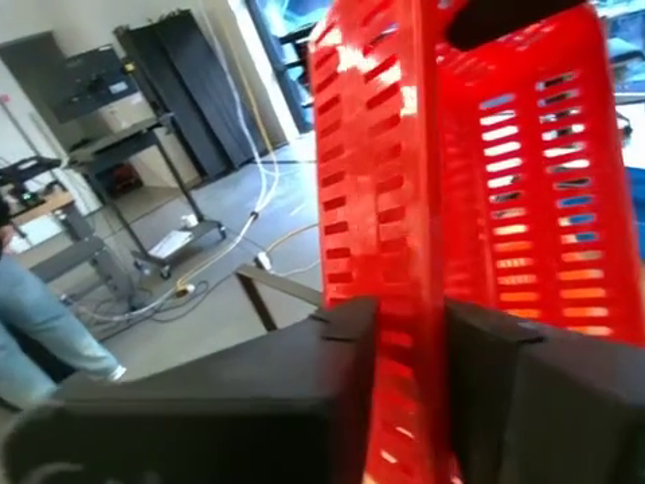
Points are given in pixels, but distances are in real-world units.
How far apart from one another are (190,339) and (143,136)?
1536mm

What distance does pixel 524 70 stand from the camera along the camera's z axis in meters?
0.187

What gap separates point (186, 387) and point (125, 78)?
3427 millimetres

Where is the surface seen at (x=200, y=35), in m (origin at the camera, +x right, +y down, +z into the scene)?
(-1.225, -2.100, 4.546)

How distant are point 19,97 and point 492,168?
5486mm

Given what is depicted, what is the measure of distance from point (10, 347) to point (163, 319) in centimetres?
85.7

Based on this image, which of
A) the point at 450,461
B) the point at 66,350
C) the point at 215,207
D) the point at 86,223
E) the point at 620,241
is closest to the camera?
the point at 450,461

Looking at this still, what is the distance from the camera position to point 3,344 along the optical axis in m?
1.833

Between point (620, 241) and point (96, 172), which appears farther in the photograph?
point (96, 172)

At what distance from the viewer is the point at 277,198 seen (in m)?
3.749

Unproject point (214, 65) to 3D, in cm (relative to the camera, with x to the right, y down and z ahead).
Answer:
(-111.1, -183.7, 463.6)

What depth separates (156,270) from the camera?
10.912 ft

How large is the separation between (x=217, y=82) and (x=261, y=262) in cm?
274.1

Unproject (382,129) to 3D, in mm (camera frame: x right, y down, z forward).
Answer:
(16, -29, 113)

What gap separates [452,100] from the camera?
20.2cm

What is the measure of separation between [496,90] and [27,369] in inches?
88.34

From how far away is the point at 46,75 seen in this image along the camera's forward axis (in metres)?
2.882

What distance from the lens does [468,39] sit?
0.172 m

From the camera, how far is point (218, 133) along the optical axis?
15.644 feet

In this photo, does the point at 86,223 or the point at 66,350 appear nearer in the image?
the point at 66,350

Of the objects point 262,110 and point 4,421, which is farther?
point 262,110

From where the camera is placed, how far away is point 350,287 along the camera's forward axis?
5.05 inches

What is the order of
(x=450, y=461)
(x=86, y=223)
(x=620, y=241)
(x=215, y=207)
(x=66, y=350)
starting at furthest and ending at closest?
(x=215, y=207), (x=86, y=223), (x=66, y=350), (x=620, y=241), (x=450, y=461)
